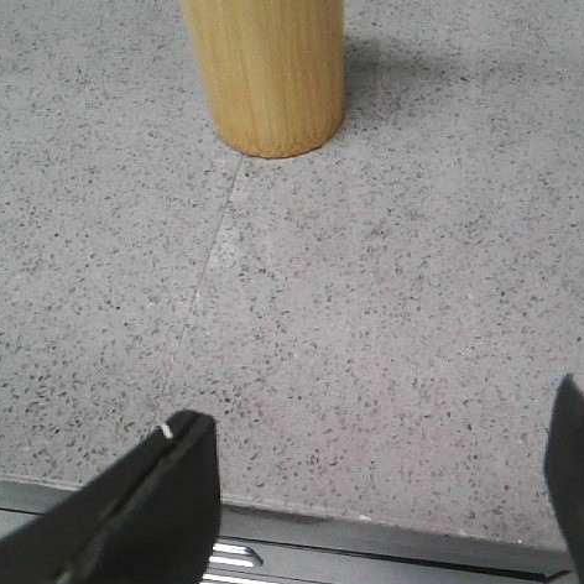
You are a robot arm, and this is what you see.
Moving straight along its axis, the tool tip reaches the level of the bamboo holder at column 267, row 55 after 21.2 cm.
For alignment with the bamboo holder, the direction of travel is left.
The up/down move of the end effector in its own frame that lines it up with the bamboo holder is 7.0 cm up.
